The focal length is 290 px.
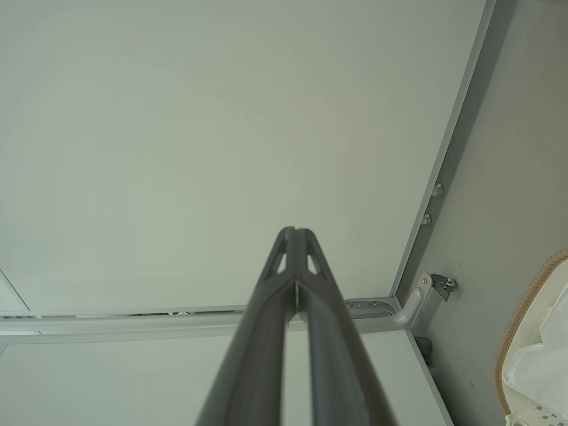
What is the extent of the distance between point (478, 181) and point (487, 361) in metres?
0.405

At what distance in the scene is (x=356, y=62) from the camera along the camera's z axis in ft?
1.840

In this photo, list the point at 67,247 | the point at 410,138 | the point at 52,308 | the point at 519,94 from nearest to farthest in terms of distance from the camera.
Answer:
the point at 519,94
the point at 410,138
the point at 67,247
the point at 52,308

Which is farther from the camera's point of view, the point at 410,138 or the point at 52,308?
the point at 52,308

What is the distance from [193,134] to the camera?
2.026ft

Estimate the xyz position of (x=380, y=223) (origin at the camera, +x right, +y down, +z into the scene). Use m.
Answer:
(0.263, 0.029, 0.788)

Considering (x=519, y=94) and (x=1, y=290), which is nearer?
(x=519, y=94)

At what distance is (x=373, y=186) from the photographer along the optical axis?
721 mm

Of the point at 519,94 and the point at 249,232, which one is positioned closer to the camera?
the point at 519,94

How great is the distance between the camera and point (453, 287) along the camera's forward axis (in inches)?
28.32

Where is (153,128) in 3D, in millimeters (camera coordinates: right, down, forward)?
(-270, -175, 601)

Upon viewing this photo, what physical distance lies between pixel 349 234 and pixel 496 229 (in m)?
0.335

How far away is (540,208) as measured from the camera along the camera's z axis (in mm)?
500

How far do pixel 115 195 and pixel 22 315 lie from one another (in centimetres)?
54.0

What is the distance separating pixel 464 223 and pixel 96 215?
2.928 ft

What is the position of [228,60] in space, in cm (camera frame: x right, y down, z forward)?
(-10.5, -29.1, 54.9)

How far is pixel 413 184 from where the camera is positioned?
2.370 ft

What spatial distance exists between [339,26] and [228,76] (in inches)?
8.94

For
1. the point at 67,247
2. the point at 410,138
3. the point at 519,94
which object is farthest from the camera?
the point at 67,247

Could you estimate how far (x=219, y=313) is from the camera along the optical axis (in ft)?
2.923

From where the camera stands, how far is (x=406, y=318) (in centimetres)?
80.9

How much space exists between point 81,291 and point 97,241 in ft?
0.705

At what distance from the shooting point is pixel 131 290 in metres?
0.850
